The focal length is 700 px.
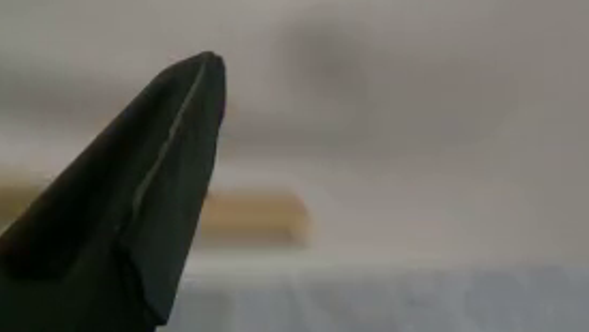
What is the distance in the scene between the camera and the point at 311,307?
3.041 ft

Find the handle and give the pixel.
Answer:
(13, 213)

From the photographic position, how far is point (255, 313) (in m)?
0.992

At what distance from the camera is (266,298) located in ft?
3.222

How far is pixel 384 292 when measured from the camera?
0.850m

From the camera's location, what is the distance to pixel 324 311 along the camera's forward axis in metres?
0.912
